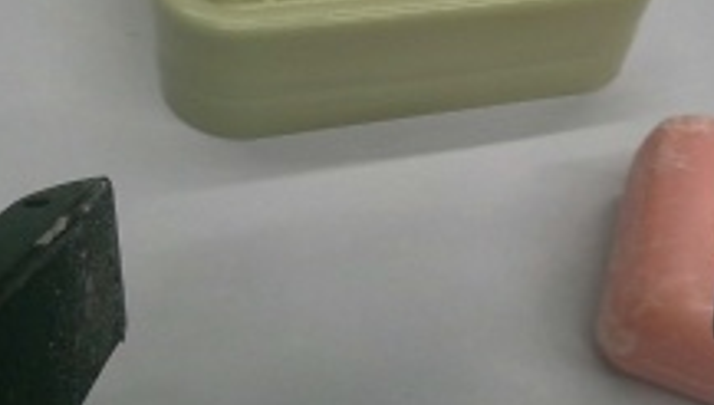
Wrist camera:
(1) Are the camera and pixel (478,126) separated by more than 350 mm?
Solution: no
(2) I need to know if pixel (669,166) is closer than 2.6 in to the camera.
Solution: no
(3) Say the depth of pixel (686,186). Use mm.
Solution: Looks like 135 mm.
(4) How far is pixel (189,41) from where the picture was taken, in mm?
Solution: Pixel (189,41) sits about 147 mm away.
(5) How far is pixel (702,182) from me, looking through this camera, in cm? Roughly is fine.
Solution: Looks like 14 cm.
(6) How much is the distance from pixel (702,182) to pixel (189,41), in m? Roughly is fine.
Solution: Best guess: 0.11 m.
